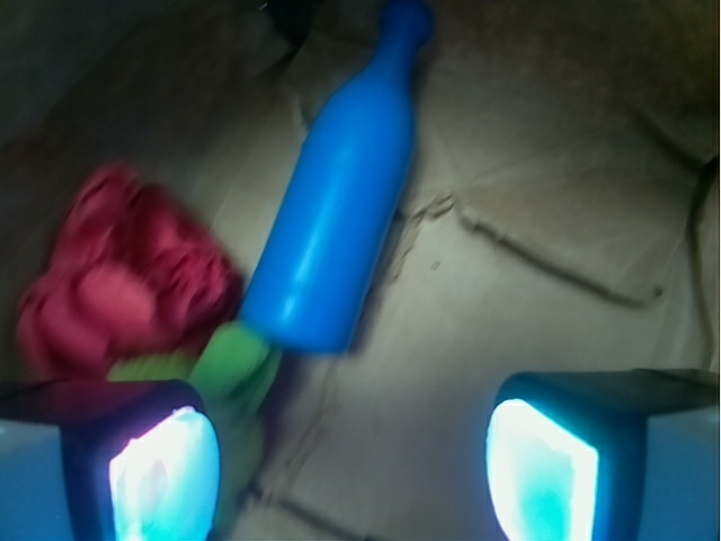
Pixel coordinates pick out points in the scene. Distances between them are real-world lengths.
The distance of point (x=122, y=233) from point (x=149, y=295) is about 2.5 cm.
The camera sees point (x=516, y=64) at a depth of 12.4 cm.
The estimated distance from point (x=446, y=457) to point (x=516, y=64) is 13.2 cm.
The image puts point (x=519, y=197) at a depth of 12.3 cm.
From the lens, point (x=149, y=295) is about 8.2 cm away.
